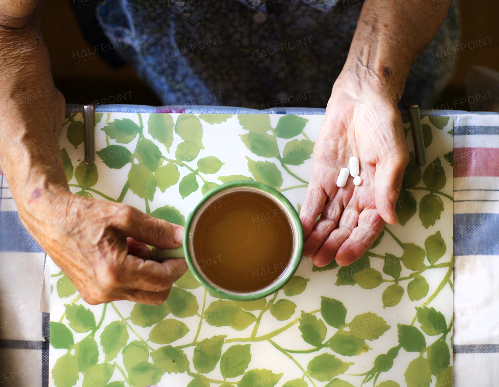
### Checking: how far is the green ceramic mug at (213, 199) from my camera right now? Use a full sentence.
The camera's distance to the green ceramic mug at (213, 199) comes out to 33.4 cm.

### Please report the distance between the lens and the spot at (106, 115). Use a full sentence.
The camera is separated from the spot at (106, 115) by 42.1 cm.

### Please estimate how far the spot at (106, 115) lies from the spot at (213, 329). Use a full sentence.
The direct distance between the spot at (106, 115) and the spot at (213, 329) works out to 24.7 cm.

### Give me the range from the camera to the spot at (77, 128). Use a full sentence.
The spot at (77, 128) has a depth from the camera of 41.9 cm.

### what depth is the spot at (213, 329) at
Use a full sentence.
Seen from the camera, the spot at (213, 329) lies at a depth of 39.6 cm.

### i need the depth for the spot at (482, 127)
Use a full sentence.
The spot at (482, 127) has a depth from the camera of 42.3 cm.

### The green ceramic mug at (213, 199) from the spot at (77, 128), distance? Use a full sentence.
The straight-line distance between the green ceramic mug at (213, 199) and the spot at (77, 128) is 18.7 cm.

